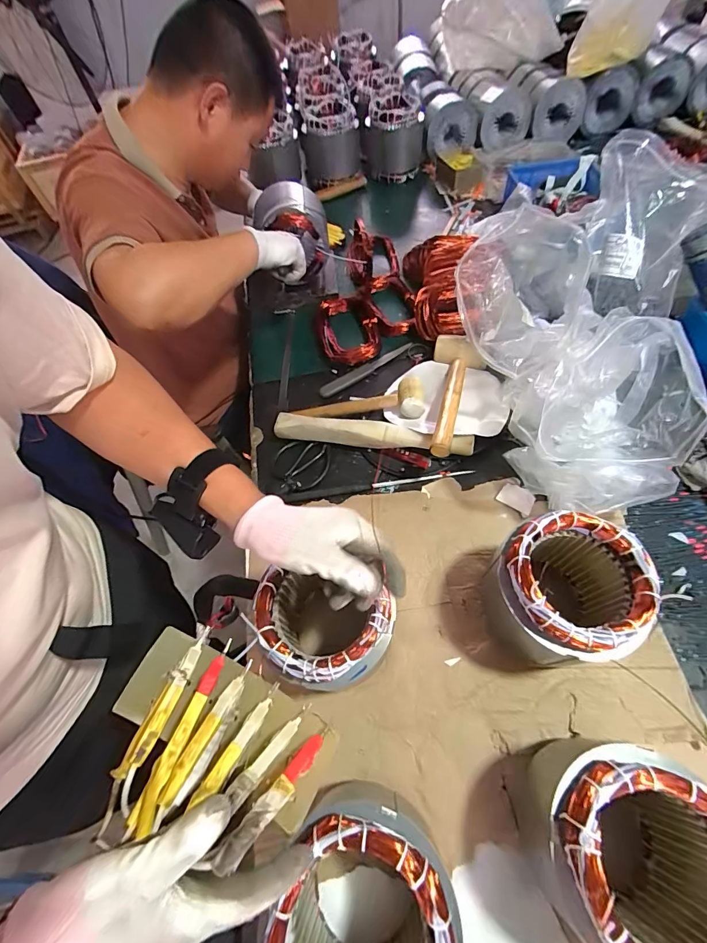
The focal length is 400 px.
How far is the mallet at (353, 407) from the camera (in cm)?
70.3
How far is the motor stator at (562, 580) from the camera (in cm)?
47.2
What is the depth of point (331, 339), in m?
0.812
